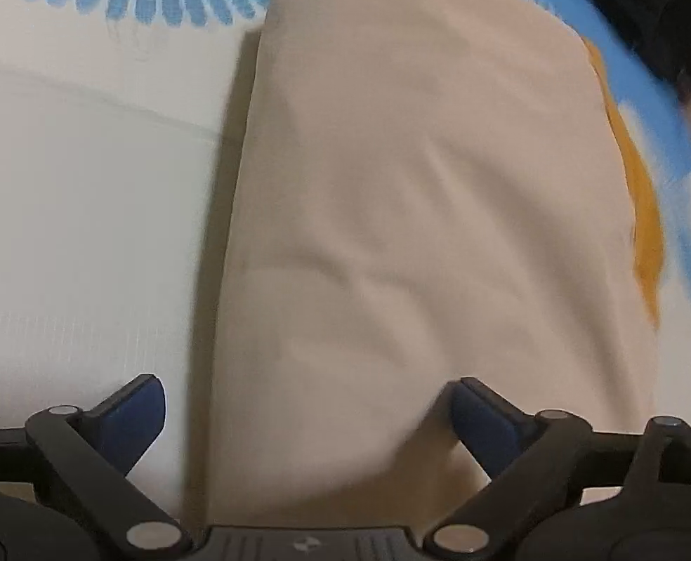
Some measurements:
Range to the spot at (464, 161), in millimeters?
The spot at (464, 161) is at a depth of 166mm.

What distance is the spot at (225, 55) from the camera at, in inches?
The camera is separated from the spot at (225, 55) by 8.5in.

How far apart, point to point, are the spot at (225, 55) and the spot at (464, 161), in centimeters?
Taking depth into account, the spot at (225, 55) and the spot at (464, 161) are 12.3cm apart.

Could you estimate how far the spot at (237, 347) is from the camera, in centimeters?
The spot at (237, 347) lies at roughly 14.4cm from the camera.

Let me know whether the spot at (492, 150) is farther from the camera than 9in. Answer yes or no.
no

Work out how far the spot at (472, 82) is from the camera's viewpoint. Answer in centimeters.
The z-distance from the camera to the spot at (472, 82) is 17.3cm.

